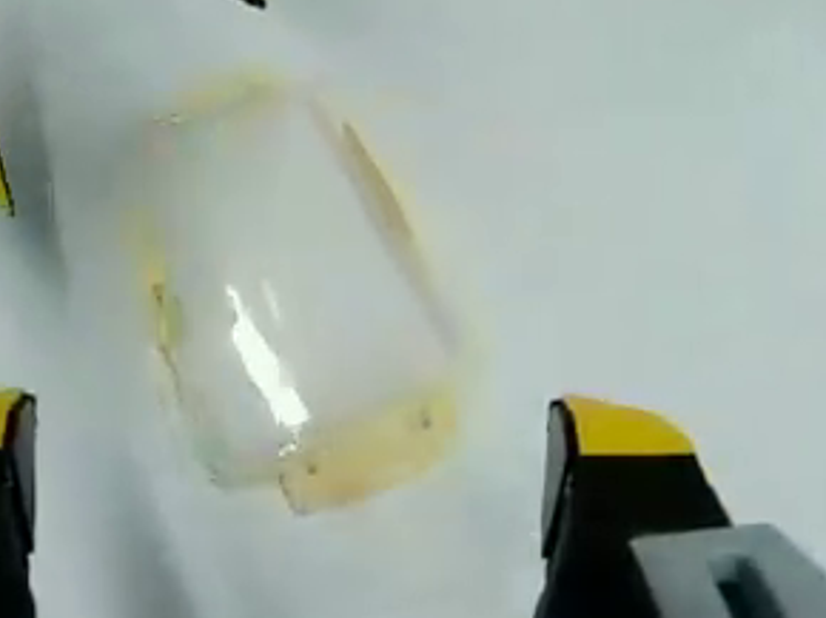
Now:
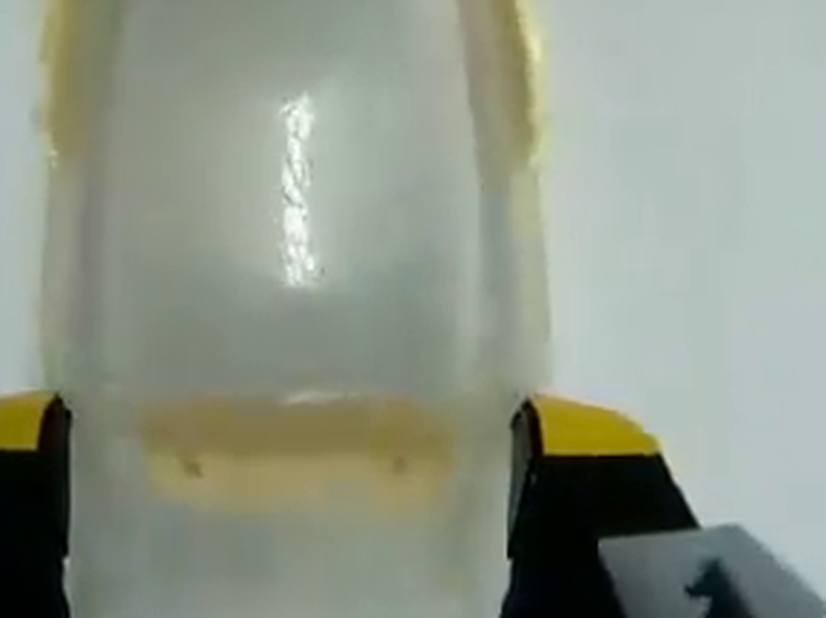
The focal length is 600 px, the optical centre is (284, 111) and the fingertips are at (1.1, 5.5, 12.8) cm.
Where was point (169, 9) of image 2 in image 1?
[191, 264]
